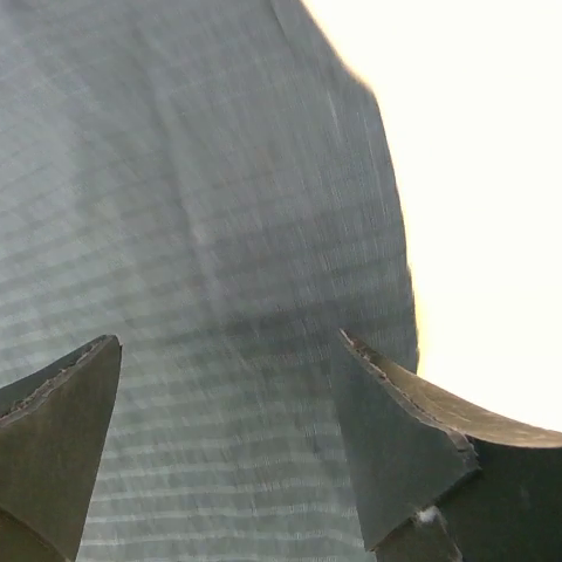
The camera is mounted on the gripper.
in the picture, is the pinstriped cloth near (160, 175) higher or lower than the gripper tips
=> Higher.
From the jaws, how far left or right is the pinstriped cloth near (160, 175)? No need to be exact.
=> 0.03 m left.
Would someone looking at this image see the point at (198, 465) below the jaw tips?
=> Yes.
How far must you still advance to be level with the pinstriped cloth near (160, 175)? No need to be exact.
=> About 0.09 m.
